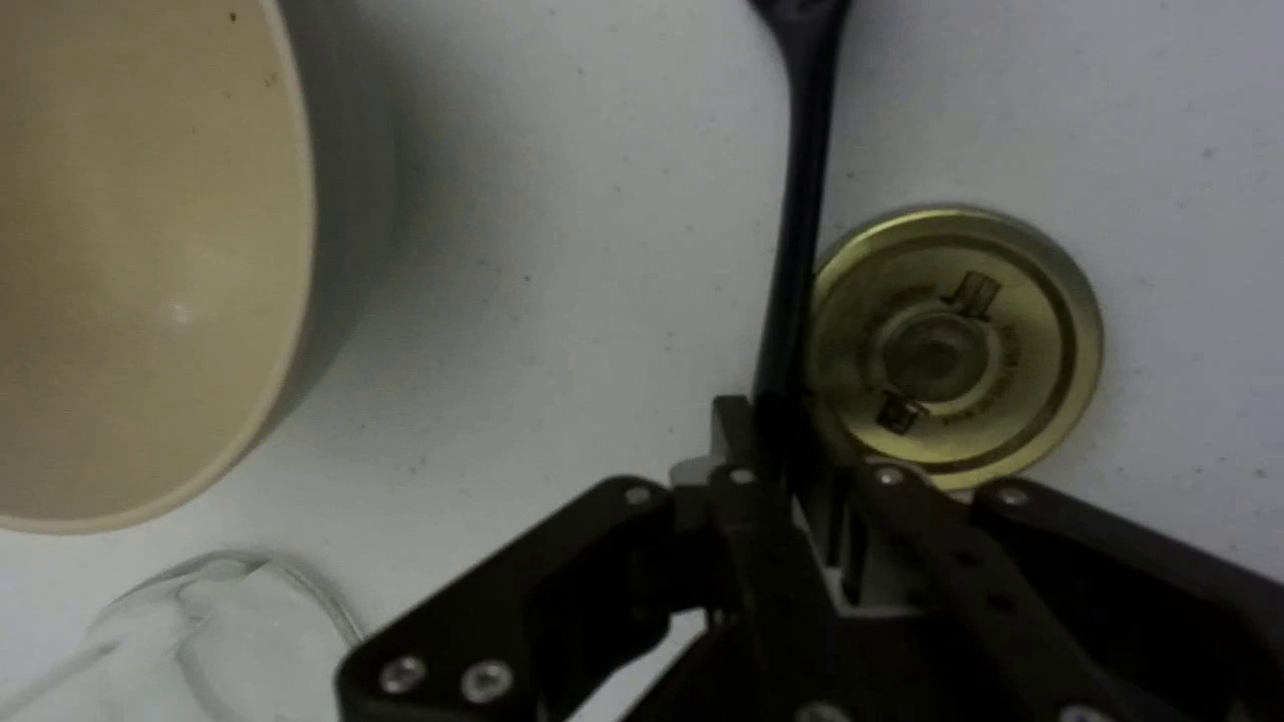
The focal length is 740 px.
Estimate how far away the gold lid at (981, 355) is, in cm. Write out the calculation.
Real size ≈ 6.4 cm
Edge pixels: (812, 294), (1092, 395)
Apparent size = √((1092 − 812)² + (395 − 294)²) = 298 px
Distance = focal length × real size ÷ apparent size = 740 × 6.4 ÷ 298 = 15.9 cm
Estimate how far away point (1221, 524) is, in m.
0.171
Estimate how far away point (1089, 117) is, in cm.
15.3
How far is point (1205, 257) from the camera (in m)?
0.156
